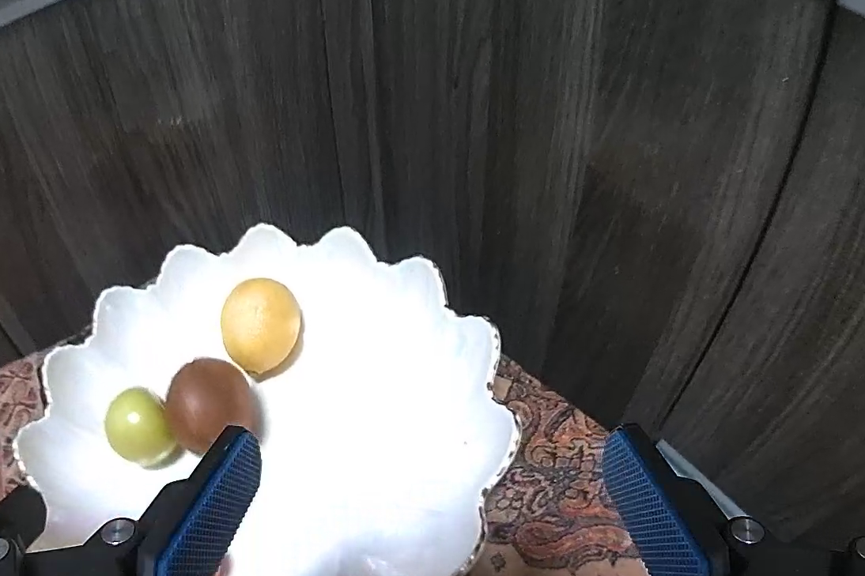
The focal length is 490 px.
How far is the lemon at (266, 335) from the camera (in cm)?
31.8
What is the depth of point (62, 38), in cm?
25.7
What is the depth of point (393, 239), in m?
0.563
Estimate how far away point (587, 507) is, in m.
0.248
